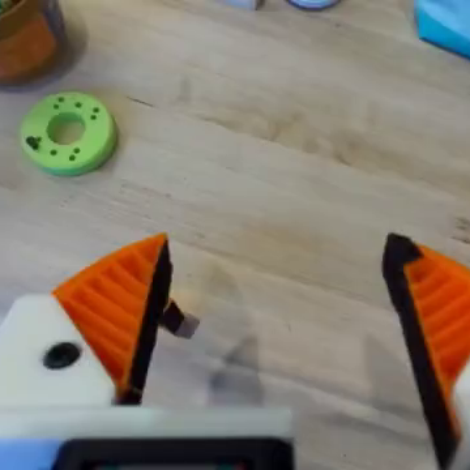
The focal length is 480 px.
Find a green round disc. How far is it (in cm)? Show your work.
Location: (68, 110)
Edges: (38, 103), (100, 165)
Size in pixels = √((100 − 38)² + (165 − 103)²) = 88 px
True size ≈ 9.2 cm
Depth = focal length × true size / size in pixels = 480 × 9.2 / 88 = 50.2 cm
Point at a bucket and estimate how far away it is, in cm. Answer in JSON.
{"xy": [8, 50], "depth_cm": 45.3}
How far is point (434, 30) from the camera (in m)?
0.55
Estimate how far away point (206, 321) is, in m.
0.44
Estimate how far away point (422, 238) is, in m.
0.48
